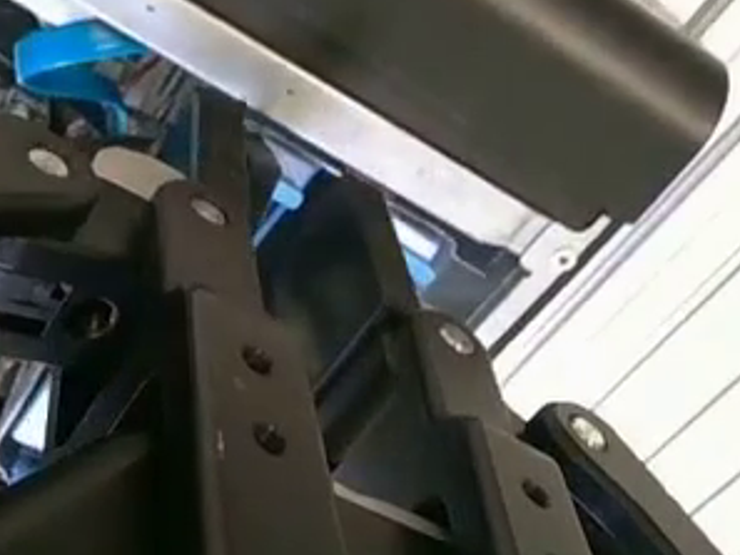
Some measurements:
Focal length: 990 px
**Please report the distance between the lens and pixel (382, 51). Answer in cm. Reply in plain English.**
Pixel (382, 51) sits 16.6 centimetres from the camera.

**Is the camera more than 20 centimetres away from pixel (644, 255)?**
yes

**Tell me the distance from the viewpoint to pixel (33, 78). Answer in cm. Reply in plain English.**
In camera coordinates, pixel (33, 78) has a depth of 19.2 centimetres.

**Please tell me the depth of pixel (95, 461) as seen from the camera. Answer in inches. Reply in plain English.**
Measured from the camera, pixel (95, 461) is 3.3 inches away.

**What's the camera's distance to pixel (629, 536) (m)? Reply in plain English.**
From where the picture was taken, pixel (629, 536) is about 0.114 metres away.

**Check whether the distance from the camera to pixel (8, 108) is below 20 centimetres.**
no

